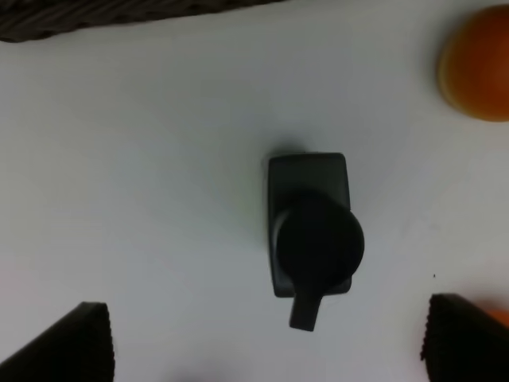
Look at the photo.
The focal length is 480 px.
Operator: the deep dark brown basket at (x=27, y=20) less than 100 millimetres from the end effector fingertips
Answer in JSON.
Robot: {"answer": false}
